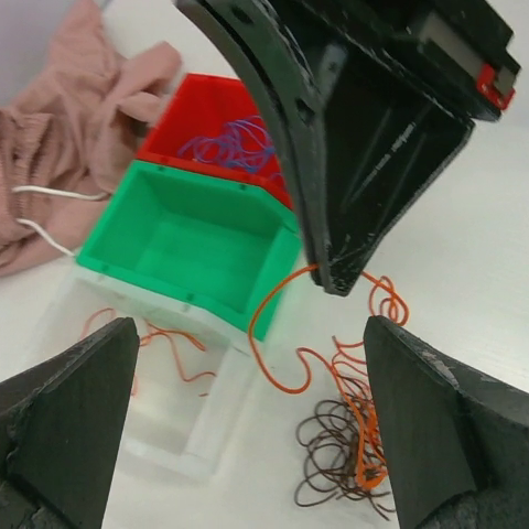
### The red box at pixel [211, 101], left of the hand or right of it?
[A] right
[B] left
B

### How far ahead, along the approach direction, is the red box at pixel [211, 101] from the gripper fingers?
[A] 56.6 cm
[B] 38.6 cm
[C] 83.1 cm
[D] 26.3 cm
B

